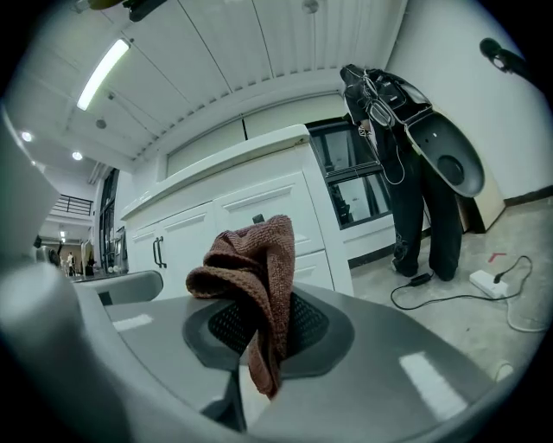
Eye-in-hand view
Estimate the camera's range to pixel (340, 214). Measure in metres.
1.534 m
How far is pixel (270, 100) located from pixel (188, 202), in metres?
2.211 m
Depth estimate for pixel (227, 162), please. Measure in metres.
0.378 m
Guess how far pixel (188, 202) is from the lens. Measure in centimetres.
41.5 cm
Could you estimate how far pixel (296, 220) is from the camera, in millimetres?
346 mm
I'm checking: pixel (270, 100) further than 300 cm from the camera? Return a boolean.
false
